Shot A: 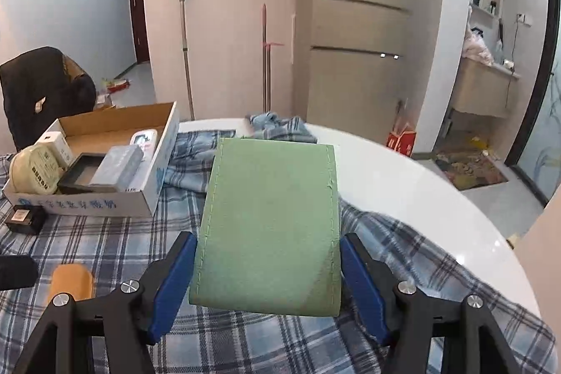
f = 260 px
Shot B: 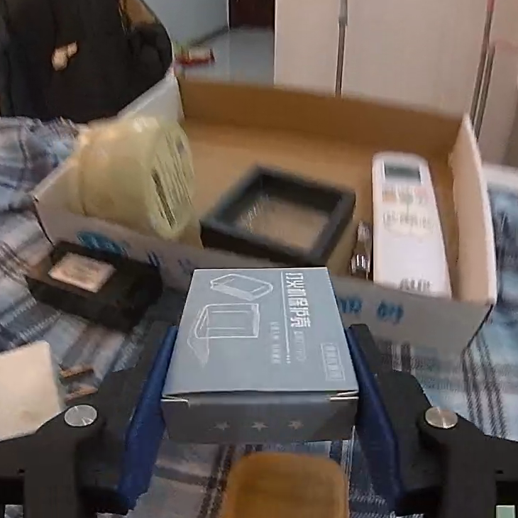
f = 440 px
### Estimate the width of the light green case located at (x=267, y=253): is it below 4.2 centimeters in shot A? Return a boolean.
false

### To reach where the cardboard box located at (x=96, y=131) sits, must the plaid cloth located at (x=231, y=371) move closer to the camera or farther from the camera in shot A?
farther

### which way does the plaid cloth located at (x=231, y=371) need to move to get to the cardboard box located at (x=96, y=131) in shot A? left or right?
left

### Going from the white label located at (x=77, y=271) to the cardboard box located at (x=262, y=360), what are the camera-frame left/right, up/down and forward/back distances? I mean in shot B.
right by 9.2 centimeters, down by 0.9 centimeters, back by 10.4 centimeters

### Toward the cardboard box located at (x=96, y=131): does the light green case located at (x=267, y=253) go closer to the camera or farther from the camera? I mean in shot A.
farther

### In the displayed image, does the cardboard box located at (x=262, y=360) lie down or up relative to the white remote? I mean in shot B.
down

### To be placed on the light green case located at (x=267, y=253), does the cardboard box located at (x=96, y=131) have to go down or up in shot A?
down

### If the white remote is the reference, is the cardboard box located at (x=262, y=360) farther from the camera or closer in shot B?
closer

